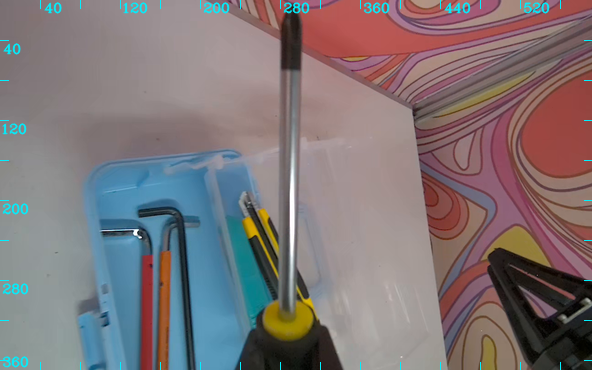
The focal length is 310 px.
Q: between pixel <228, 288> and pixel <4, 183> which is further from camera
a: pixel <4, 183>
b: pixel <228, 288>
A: b: pixel <228, 288>
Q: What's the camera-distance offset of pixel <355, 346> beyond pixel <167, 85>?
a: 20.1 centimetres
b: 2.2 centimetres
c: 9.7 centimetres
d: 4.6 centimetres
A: c: 9.7 centimetres
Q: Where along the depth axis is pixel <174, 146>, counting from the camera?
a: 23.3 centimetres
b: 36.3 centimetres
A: b: 36.3 centimetres
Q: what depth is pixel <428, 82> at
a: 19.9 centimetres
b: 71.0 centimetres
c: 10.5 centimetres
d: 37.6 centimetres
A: b: 71.0 centimetres
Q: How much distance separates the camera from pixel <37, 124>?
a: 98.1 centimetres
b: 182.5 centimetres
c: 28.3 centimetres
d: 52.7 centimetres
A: c: 28.3 centimetres
